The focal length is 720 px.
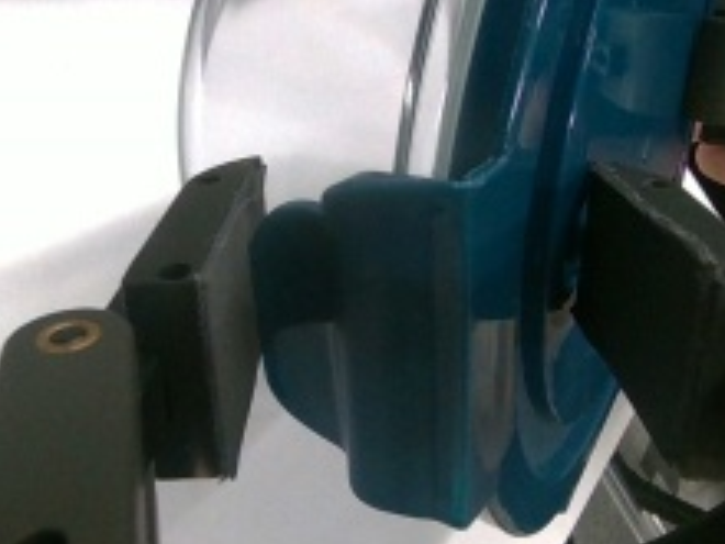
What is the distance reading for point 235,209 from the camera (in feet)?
0.317

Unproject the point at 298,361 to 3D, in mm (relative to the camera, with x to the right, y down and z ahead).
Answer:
(-10, 14, 115)

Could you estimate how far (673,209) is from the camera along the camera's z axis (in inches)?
3.70

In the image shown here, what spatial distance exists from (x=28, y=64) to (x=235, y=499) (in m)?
0.133

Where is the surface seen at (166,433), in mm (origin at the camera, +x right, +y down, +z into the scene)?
(-22, 18, 84)

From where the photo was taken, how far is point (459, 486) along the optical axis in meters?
0.101

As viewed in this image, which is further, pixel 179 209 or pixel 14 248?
pixel 14 248

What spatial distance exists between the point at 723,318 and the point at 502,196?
0.030 metres

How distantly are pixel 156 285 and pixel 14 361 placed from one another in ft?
0.051

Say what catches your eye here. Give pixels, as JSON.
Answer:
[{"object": "clear bowl", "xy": [324, 21]}]

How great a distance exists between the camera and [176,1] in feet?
0.812

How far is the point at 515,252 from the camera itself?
0.100 meters

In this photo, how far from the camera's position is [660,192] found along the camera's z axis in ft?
0.323

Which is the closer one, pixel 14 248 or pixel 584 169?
pixel 584 169

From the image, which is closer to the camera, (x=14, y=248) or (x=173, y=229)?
(x=173, y=229)

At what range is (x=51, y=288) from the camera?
181 millimetres

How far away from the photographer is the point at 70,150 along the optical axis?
0.652 feet

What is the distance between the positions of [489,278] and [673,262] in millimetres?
23
